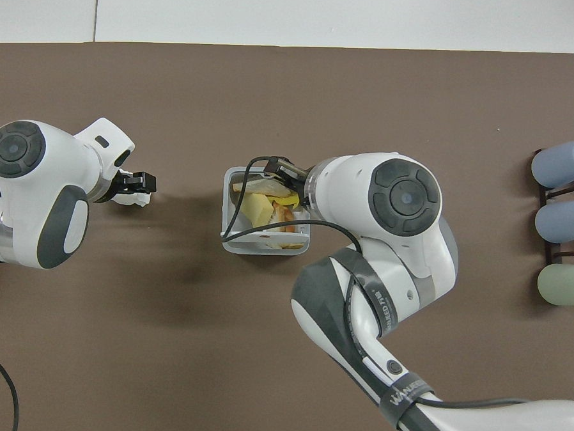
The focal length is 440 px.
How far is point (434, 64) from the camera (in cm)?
93.1
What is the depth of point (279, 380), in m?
0.840
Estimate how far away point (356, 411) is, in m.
0.829
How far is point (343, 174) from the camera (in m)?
0.447
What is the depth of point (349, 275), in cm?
43.5
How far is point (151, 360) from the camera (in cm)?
84.0
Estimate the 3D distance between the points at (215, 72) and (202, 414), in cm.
68.4
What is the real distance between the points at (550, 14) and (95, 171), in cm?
98.6
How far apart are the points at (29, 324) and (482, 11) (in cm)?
113.4
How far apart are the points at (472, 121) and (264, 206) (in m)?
0.476
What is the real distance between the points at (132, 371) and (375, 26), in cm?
86.3
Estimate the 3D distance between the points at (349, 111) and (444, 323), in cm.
46.7
